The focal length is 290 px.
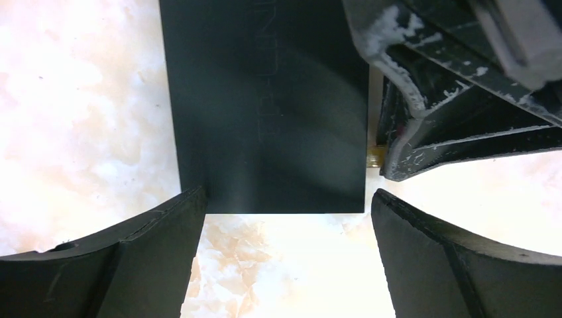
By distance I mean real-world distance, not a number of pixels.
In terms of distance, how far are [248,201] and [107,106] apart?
10.5 centimetres

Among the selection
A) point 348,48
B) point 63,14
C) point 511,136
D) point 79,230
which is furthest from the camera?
point 79,230

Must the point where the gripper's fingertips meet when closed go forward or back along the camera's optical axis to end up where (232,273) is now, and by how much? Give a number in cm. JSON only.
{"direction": "forward", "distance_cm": 4.6}

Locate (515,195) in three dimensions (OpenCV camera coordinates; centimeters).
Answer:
(13.9, 2.2, 17.1)

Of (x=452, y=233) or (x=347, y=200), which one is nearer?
(x=452, y=233)

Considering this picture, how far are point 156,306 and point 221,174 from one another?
70 millimetres

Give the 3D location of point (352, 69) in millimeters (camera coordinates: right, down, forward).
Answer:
(32, -43, 138)

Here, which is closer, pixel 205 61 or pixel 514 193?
pixel 205 61

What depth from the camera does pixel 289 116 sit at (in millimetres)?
143

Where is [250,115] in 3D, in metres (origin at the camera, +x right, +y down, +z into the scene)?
(-0.018, -0.022, 0.144)

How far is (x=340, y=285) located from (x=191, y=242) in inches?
4.46

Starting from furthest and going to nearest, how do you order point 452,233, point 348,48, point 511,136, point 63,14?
point 63,14 → point 348,48 → point 511,136 → point 452,233

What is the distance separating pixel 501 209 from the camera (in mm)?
174

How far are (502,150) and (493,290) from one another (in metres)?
0.078

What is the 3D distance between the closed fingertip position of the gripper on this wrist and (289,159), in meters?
0.019

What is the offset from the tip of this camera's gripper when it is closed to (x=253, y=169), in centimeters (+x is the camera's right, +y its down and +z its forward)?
(-1.7, -1.4, 0.1)

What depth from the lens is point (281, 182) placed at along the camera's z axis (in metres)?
0.151

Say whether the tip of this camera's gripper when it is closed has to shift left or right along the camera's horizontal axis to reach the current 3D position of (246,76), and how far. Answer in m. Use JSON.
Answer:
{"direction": "left", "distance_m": 0.019}

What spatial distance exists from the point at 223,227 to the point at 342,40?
0.132 meters

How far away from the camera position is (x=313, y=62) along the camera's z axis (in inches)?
5.40

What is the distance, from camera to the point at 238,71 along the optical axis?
139mm

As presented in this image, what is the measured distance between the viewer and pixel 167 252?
0.105 meters

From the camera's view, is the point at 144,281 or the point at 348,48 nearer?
the point at 144,281

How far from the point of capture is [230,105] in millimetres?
143

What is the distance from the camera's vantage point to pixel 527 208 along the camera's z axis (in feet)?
0.567

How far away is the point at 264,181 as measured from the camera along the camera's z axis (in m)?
0.152

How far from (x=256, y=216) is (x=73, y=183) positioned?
0.122m
